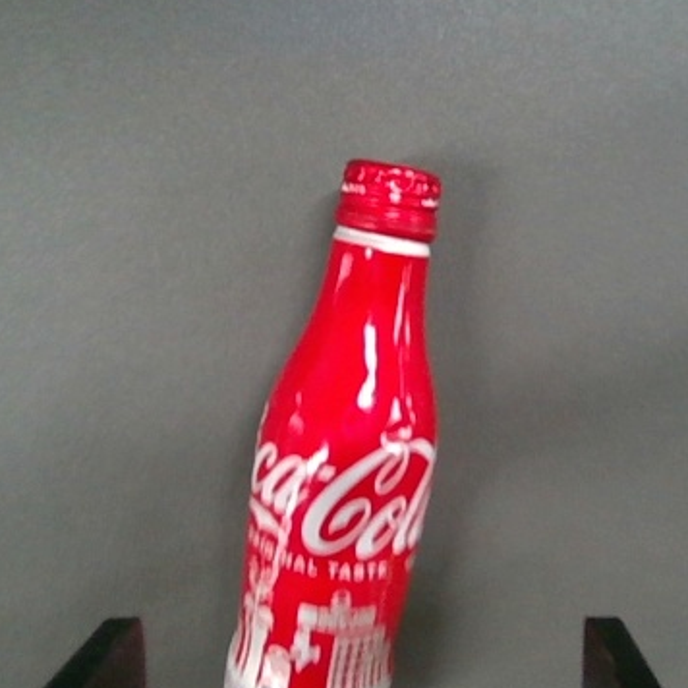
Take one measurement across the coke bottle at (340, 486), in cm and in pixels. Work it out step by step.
Physical size ≈ 4.8 cm
Edges: (252, 469), (425, 503)
Size in the image = √((425 - 252)² + (503 - 469)²) = 176 px
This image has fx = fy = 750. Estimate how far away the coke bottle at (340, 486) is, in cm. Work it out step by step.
Distance from the camera = focal length × physical size / size in the image = 750 × 4.8 / 176 = 20.5 cm
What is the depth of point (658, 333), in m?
0.242
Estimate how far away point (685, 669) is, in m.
0.271
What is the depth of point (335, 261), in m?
0.197
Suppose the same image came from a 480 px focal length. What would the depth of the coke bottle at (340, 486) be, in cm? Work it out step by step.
Distance from the camera = focal length × physical size / size in the image = 480 × 4.8 / 176 = 13.1 cm
